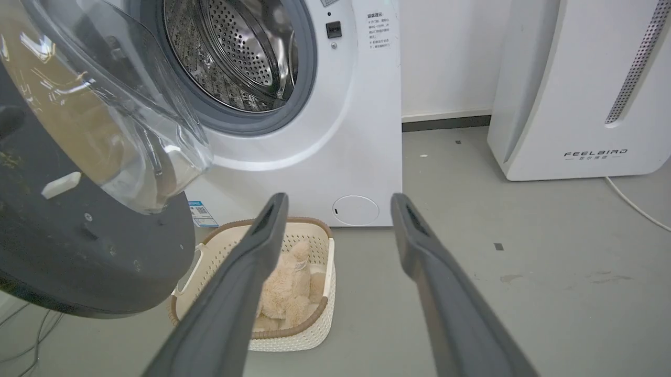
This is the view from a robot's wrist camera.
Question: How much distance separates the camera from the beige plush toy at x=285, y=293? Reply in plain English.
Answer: 48.5 cm, roughly.

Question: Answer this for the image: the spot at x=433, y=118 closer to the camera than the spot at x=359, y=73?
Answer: No

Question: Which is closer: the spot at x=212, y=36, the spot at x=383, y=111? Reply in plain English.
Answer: Should be the spot at x=383, y=111.

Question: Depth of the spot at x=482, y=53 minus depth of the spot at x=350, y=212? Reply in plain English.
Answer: My estimate is 17.2 cm.

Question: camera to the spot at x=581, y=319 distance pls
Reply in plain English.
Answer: The spot at x=581, y=319 sits about 45.2 cm away.

